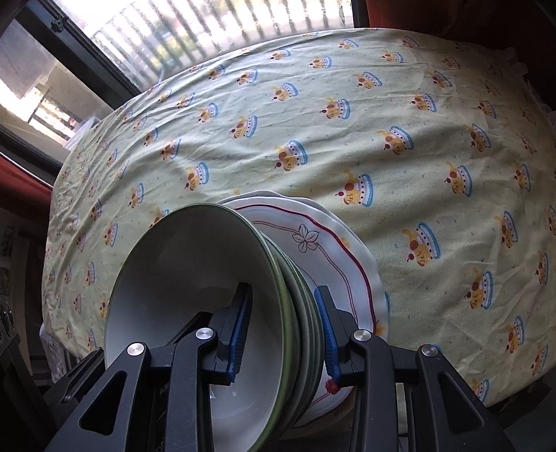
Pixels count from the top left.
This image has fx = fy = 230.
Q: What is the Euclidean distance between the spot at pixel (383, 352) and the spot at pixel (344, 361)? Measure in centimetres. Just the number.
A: 1.4
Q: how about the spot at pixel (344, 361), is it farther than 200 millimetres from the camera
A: No.
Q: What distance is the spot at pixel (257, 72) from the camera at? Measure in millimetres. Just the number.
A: 301
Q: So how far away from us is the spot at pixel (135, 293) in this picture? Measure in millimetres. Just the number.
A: 120
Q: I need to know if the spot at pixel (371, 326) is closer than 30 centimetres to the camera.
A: Yes.
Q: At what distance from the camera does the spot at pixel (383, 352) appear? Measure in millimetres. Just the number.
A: 65
